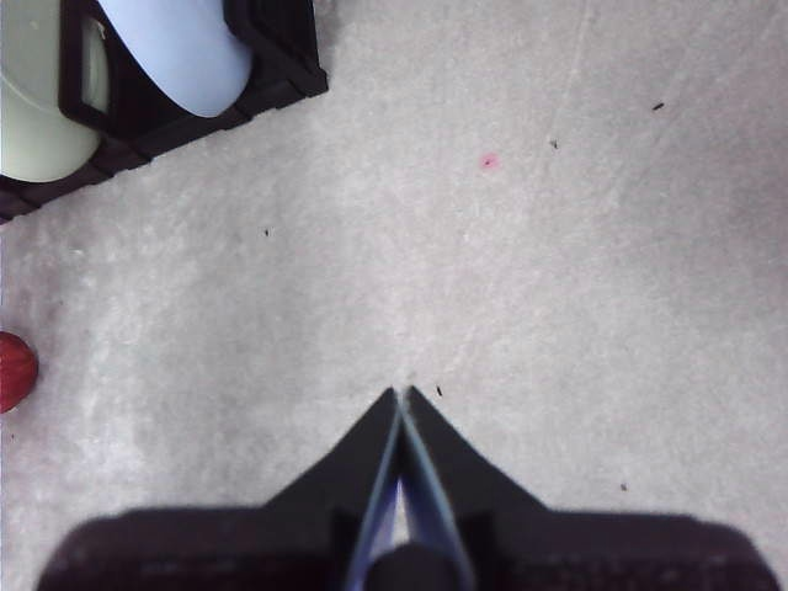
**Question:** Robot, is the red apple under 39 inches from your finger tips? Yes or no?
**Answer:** Yes

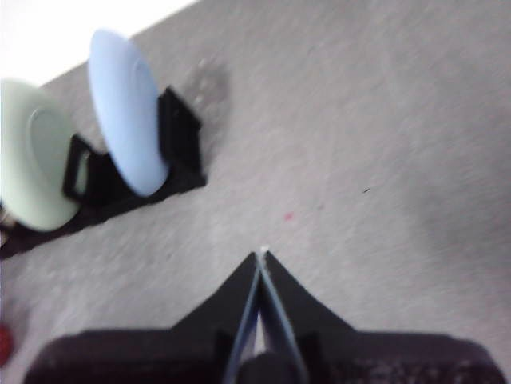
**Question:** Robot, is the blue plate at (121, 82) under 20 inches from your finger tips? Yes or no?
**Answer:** Yes

